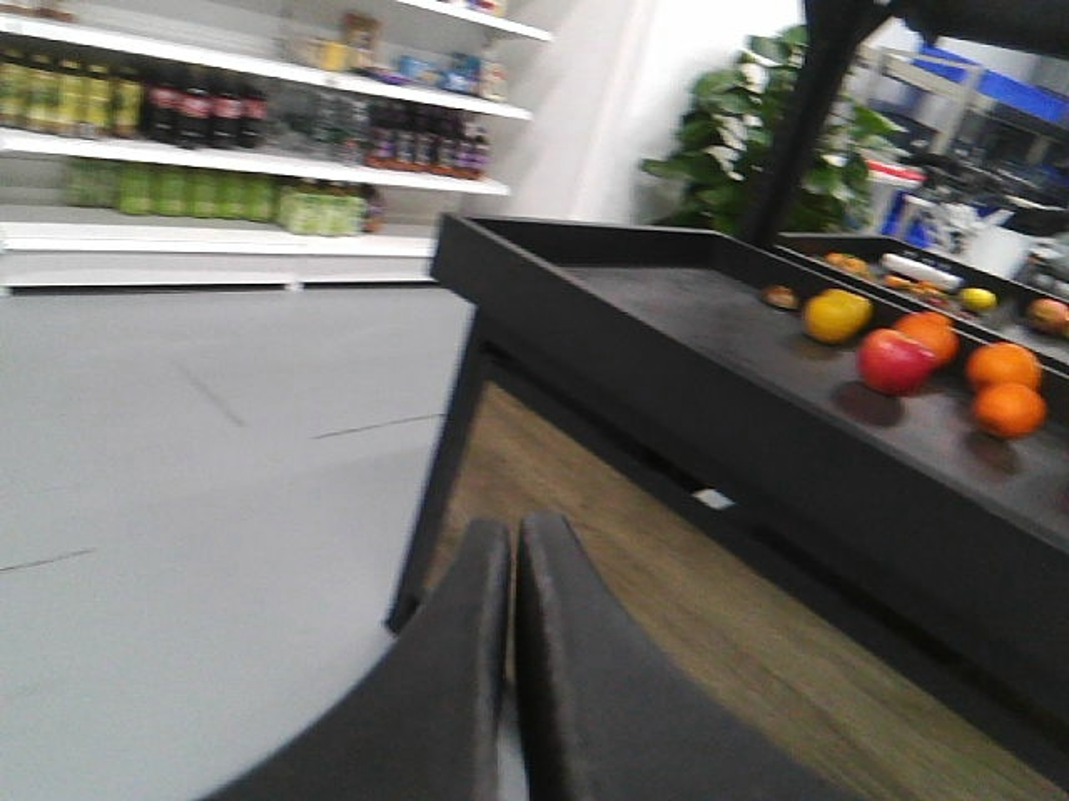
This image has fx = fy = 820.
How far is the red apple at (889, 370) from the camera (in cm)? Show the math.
Real size ≈ 8.4 cm
Edges: (880, 390), (907, 337)
Size in the image = √((907 − 880)² + (390 − 337)²) = 59 px
Distance from the camera = focal length × real size ÷ size in the image = 820 × 8.4 ÷ 59 = 116.7 cm
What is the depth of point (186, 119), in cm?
253.3
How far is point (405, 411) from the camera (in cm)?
226.6
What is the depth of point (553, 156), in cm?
339.0
